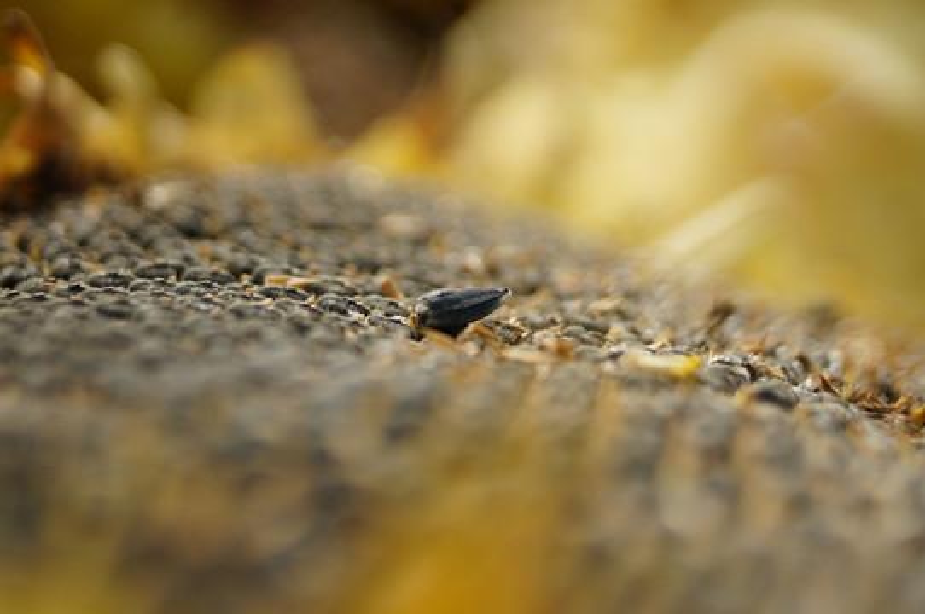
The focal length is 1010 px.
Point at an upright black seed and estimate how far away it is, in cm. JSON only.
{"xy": [456, 307], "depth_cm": 10.4}
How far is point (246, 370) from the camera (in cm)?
8.4
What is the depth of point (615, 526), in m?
0.077
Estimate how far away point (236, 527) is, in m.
0.074
